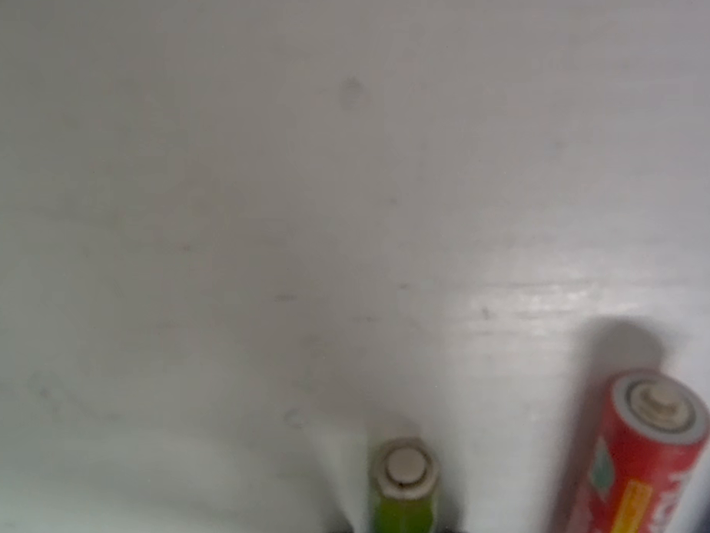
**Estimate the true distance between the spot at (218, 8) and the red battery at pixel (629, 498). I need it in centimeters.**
7.8 centimeters

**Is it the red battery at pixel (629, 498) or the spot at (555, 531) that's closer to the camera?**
The red battery at pixel (629, 498)

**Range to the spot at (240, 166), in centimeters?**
5.9 centimeters

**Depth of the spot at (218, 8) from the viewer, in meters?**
0.051 meters

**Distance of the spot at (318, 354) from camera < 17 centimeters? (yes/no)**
Yes

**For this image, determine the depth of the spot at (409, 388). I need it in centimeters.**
7.6 centimeters

